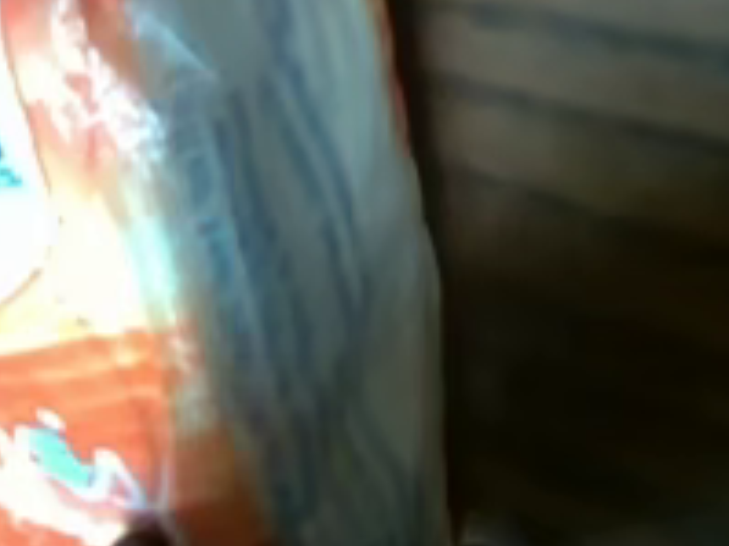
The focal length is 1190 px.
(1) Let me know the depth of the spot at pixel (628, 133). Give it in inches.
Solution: around 3.2 inches
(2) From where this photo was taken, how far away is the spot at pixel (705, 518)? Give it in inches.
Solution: around 3.6 inches
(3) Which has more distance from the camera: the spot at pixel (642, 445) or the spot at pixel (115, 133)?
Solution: the spot at pixel (642, 445)
